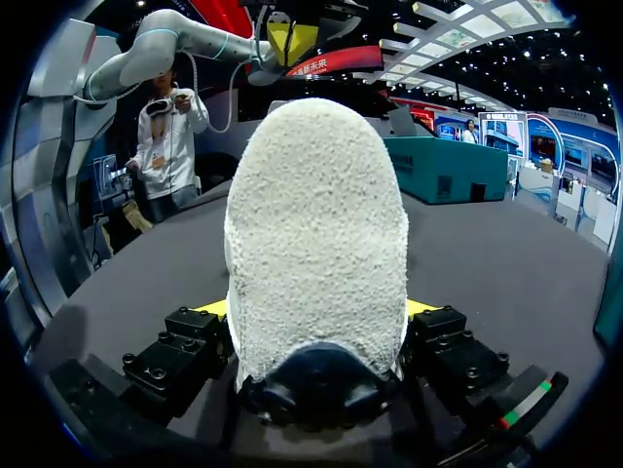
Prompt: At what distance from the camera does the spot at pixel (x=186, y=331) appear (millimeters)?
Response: 62 mm

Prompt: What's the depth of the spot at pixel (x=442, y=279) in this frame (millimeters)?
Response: 168 mm

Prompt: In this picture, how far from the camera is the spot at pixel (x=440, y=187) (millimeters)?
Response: 370 mm

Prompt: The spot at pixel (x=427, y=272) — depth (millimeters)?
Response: 183 mm

